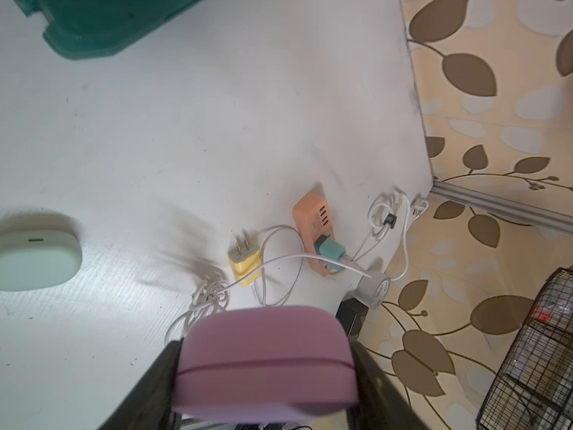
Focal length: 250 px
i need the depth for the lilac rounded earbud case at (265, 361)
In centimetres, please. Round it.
I'd estimate 7 cm.

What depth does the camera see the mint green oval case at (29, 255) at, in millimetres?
About 168 mm.

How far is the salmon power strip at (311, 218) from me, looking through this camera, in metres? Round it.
Depth: 0.38 m.

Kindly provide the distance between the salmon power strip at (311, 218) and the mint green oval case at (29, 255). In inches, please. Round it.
Somewhere around 12 in.

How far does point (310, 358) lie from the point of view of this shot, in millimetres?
Its depth is about 74 mm.

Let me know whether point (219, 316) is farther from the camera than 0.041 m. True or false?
True.

